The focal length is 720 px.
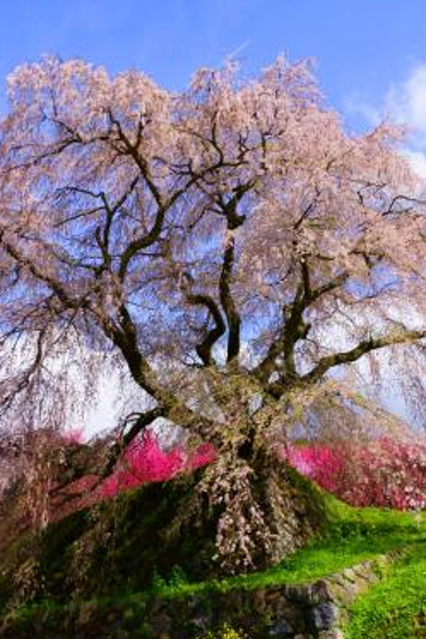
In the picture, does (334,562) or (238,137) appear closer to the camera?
(334,562)

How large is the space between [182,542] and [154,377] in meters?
3.40

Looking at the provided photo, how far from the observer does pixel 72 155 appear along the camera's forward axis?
51.8 ft

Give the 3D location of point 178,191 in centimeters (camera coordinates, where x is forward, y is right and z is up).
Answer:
(1586, -76, 286)

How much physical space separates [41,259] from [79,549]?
575cm

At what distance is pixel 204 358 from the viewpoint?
55.3 ft

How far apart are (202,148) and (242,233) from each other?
2378 millimetres

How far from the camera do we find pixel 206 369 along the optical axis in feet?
47.7

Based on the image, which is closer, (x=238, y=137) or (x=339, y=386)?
(x=339, y=386)

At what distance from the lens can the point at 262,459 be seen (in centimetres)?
1519

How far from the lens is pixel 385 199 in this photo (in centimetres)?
1586

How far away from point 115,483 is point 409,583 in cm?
637

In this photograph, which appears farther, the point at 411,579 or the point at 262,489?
the point at 262,489

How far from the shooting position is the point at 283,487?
15.2 metres

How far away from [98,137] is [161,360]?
195 inches

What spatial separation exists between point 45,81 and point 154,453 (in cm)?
1166

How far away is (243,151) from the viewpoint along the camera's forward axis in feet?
52.1

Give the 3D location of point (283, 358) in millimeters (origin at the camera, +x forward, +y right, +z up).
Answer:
(16000, 1559, -866)

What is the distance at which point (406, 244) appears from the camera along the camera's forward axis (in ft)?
48.3

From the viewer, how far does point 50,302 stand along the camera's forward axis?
1480cm

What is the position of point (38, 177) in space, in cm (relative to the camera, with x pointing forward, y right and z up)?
(1536, -376, 306)
